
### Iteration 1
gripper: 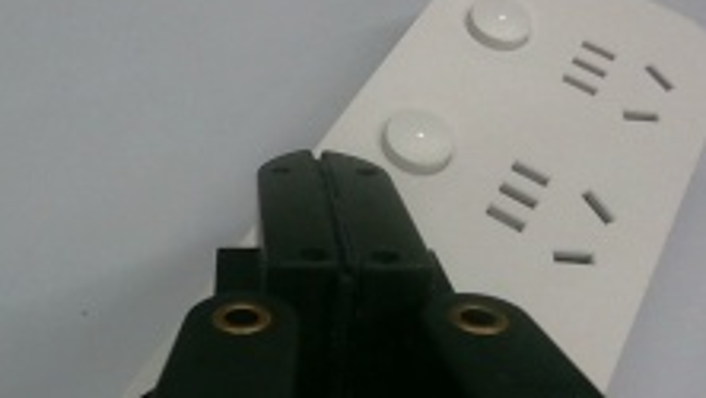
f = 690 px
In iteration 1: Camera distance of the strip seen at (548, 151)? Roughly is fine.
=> It's about 15 cm away.

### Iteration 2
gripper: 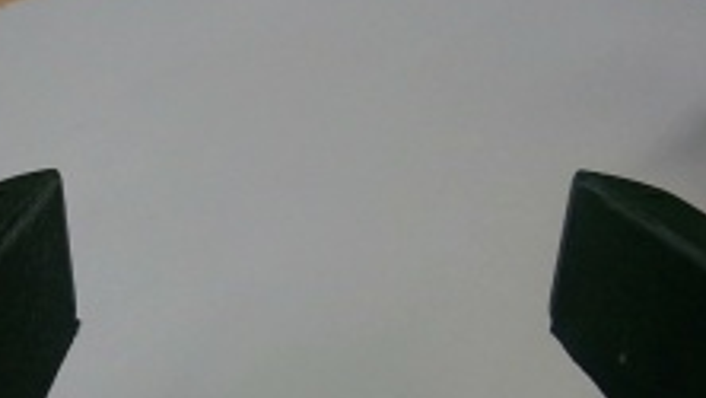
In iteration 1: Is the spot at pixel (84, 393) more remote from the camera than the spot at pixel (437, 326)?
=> Yes
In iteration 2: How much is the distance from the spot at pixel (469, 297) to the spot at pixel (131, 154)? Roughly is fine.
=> It's about 18 cm.
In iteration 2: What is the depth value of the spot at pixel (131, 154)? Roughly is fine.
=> Around 34 cm.
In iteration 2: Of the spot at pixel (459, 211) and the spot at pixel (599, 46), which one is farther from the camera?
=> I'd go with the spot at pixel (599, 46).
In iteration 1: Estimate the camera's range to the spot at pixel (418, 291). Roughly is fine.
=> Around 8 cm.
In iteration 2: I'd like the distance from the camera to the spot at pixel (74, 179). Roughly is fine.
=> Depth: 32 cm.
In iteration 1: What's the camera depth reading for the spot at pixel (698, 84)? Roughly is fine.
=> The depth is 17 cm.
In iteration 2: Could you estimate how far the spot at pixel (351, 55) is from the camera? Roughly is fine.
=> The spot at pixel (351, 55) sits about 44 cm away.
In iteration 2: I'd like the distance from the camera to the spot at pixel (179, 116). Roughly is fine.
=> It's roughly 37 cm from the lens.
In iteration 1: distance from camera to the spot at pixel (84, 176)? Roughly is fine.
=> Roughly 16 cm.
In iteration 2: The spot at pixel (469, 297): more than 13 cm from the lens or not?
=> Yes
